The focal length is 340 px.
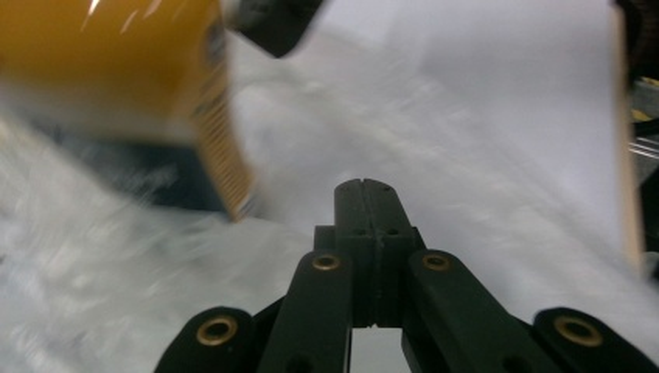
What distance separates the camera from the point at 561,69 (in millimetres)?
261

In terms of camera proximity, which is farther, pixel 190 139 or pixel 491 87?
pixel 491 87

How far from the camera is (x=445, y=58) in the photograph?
258mm

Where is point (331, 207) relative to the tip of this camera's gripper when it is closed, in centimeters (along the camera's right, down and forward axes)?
(-0.8, 0.4, 7.4)

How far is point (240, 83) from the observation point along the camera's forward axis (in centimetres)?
23.0

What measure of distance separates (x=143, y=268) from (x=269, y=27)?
0.129 m

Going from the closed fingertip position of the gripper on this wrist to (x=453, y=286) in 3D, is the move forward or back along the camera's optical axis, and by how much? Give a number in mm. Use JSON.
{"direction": "back", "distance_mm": 50}

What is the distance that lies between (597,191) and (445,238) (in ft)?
0.352

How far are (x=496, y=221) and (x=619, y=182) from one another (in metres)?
0.094

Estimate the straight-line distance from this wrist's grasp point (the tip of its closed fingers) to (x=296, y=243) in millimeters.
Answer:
70

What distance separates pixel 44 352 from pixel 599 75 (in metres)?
0.388

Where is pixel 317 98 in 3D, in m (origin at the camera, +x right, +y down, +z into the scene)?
(-0.008, -0.060, 0.229)

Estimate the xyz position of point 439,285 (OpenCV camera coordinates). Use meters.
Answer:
(0.021, 0.019, 0.064)

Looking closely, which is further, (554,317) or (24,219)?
(24,219)

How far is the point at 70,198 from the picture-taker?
7.05 inches

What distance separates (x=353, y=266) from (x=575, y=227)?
175 millimetres

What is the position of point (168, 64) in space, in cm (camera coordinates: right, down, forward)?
(-3.7, -2.8, 7.6)

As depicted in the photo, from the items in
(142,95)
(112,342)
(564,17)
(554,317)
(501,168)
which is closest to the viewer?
(554,317)

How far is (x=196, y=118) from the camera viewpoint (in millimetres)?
94

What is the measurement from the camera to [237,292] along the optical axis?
0.163 metres

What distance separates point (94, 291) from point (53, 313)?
0.70 inches

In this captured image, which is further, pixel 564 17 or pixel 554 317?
pixel 564 17

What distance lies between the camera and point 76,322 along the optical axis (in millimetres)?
153

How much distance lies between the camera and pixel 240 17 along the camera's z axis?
0.125m

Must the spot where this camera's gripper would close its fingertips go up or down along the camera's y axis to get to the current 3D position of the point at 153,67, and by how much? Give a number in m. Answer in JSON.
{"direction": "up", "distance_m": 0.034}

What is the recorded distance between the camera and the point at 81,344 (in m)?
0.149

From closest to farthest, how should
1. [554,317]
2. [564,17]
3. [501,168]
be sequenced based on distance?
[554,317], [501,168], [564,17]
